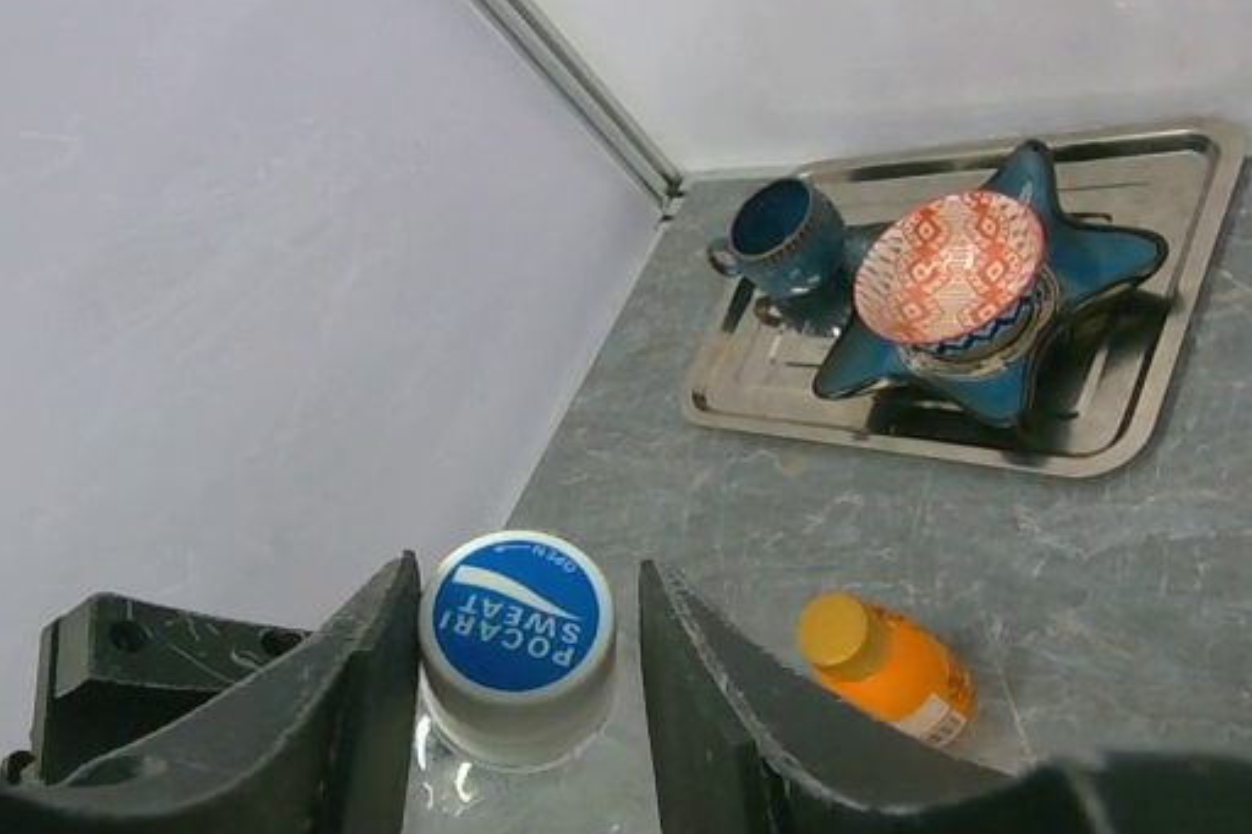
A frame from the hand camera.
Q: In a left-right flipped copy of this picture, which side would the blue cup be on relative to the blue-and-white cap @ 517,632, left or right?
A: left
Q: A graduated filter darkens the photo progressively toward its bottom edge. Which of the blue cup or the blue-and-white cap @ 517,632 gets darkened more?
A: the blue-and-white cap
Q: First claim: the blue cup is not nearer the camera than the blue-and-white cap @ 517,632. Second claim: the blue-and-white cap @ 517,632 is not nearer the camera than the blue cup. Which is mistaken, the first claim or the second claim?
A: the second claim
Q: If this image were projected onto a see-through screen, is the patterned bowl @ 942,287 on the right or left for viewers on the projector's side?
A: right
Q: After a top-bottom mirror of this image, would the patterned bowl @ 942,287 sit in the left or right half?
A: right
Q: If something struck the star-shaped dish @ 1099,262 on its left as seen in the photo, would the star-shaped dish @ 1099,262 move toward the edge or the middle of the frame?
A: the edge
